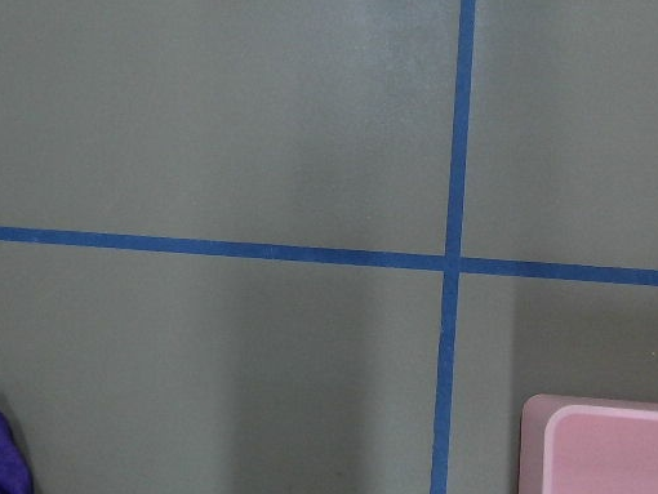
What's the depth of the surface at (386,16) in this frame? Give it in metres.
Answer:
0.411 metres
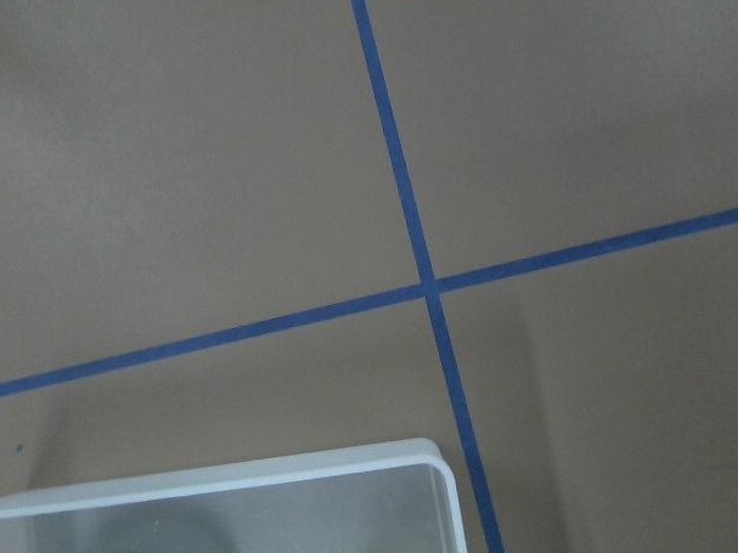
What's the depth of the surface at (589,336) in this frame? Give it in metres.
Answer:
0.363 metres
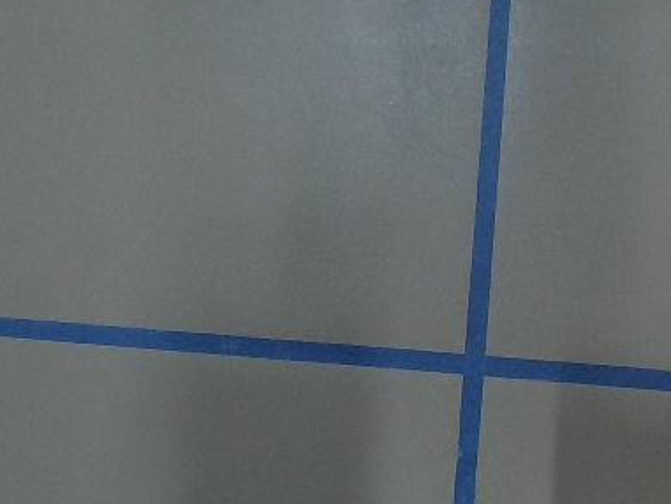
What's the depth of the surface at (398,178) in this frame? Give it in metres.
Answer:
0.414 metres
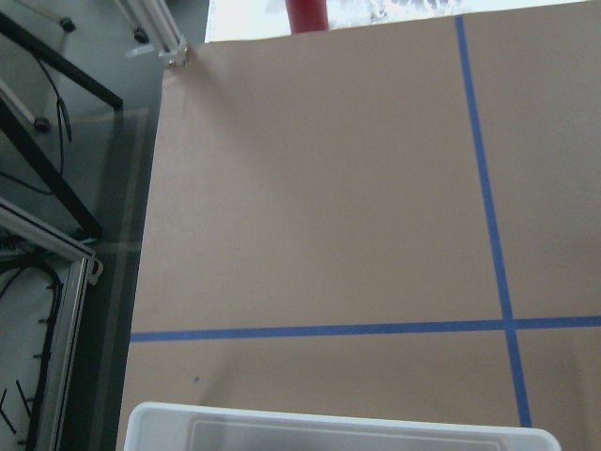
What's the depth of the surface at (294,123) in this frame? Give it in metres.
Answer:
0.568 metres
